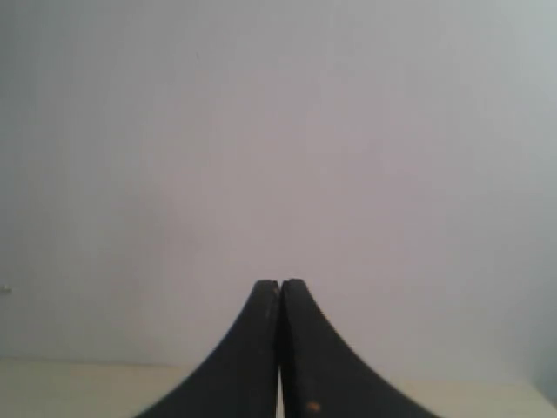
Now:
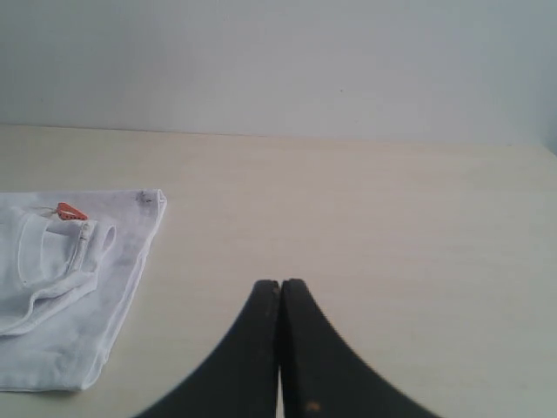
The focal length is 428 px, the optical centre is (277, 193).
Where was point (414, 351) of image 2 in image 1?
out of view
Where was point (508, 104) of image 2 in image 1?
[494, 347]
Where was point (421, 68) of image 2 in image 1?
[409, 314]
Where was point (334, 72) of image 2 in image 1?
[333, 316]
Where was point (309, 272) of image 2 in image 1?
out of view
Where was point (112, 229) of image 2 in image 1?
out of view
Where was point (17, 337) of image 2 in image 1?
out of view
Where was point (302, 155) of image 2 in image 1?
hidden
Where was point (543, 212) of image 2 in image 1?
out of view
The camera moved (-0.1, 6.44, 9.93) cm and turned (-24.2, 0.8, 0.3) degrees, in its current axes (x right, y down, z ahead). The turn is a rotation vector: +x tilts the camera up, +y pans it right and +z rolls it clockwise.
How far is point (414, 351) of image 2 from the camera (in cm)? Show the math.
Match in image 1: out of view, so can't triangulate
Estimated depth ≈ 33.2 cm
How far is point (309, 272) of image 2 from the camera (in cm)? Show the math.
Match in image 1: out of view, so can't triangulate
Estimated depth ≈ 40.2 cm
